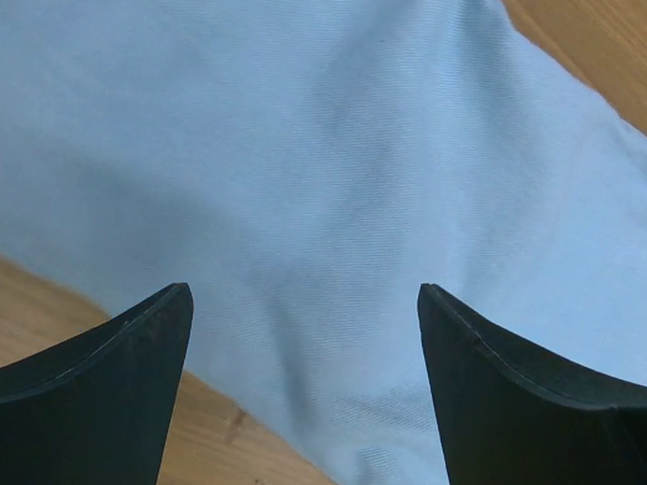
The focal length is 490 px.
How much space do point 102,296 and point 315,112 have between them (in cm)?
13.1

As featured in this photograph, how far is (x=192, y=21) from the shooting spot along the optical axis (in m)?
0.223

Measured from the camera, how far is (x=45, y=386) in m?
0.075

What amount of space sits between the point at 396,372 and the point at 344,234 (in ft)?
0.269

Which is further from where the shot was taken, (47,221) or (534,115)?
(534,115)

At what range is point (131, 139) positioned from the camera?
0.220m

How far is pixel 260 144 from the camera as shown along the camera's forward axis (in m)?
0.235

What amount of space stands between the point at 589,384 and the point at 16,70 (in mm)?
233

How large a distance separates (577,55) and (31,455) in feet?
1.093

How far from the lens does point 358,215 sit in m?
0.244

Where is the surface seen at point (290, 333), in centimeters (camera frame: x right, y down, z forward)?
(-1.6, 4.4, 23.8)

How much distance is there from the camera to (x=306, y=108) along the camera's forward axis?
238 millimetres

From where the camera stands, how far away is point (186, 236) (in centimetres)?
22.8

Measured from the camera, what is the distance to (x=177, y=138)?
22.5 cm

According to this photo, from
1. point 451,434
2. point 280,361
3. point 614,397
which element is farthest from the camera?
point 280,361

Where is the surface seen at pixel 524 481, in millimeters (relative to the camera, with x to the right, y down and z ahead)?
(30, 36, 73)

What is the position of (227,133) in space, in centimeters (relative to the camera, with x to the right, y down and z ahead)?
(-4.6, -5.2, 23.1)

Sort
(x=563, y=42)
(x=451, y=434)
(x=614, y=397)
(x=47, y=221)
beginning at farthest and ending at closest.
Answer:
(x=563, y=42), (x=47, y=221), (x=451, y=434), (x=614, y=397)

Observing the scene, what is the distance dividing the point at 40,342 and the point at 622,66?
0.366 meters

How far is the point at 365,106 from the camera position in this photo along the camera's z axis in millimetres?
239

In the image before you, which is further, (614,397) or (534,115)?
(534,115)

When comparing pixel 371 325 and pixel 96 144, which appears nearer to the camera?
pixel 96 144

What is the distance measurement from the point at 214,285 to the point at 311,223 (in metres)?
0.055
